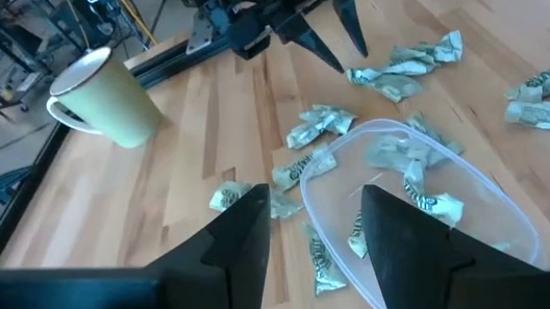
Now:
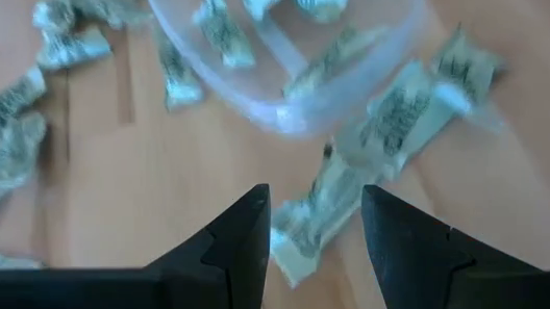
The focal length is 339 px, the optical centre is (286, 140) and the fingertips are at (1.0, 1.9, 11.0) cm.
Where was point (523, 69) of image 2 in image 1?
out of view
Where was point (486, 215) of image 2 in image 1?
out of view
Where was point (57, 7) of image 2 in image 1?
[229, 197]
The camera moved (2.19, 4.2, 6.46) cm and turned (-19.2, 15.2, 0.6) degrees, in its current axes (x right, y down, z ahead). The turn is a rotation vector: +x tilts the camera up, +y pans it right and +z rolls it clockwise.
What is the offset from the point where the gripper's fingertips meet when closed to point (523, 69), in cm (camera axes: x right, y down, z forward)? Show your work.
Match in image 1: out of view, so can't triangulate
Depth ≈ 15.6 cm
Right of the camera ≈ 11.1 cm
Down from the camera ≈ -3.3 cm
Offset = (right, down, depth) − fingertips = (11.1, -3.3, 15.6) − (1.0, 1.9, 11.0) = (10.1, -5.2, 4.6) cm
If I closed now, would that point be between the fingertips? no
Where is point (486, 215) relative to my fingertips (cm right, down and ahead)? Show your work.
Match in image 1: out of view, so can't triangulate
Depth ≈ 13.6 cm
Right of the camera ≈ 8.2 cm
Down from the camera ≈ 3.1 cm
Offset = (right, down, depth) − fingertips = (8.2, 3.1, 13.6) − (1.0, 1.9, 11.0) = (7.2, 1.2, 2.6) cm
If I closed now, would that point be between the fingertips? no
